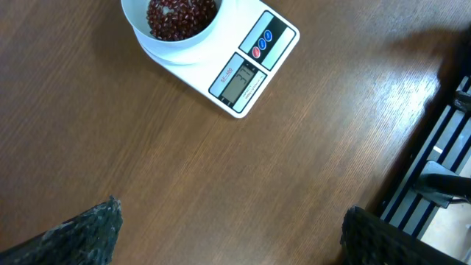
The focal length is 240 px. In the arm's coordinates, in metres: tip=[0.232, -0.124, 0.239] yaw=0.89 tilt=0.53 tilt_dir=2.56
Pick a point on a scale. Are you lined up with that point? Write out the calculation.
Scale: pixel (228, 65)
Spot straight below the gripper: (244, 168)
Error right in the picture ≈ -0.024 m
Error up in the picture ≈ 0.142 m
Picture right, in the arm's axes = (cos(yaw), sin(yaw)) = (cos(0.89), sin(0.89)) = (0.629, 0.777)
Picture up, in the arm's axes = (-sin(yaw), cos(yaw)) = (-0.777, 0.629)
Move = error right · picture right + error up · picture up = -0.024 · (0.629, 0.777) + 0.142 · (-0.777, 0.629) = (-0.125, 0.071) m
New position = tip + move = (0.232, -0.124) + (-0.125, 0.071) = (0.107, -0.053) m
Length of the move = √((-0.125)² + 0.071²) = 0.144 m
Lined up (within 0.02 m)? 0.144 ≥ 0.02, so no
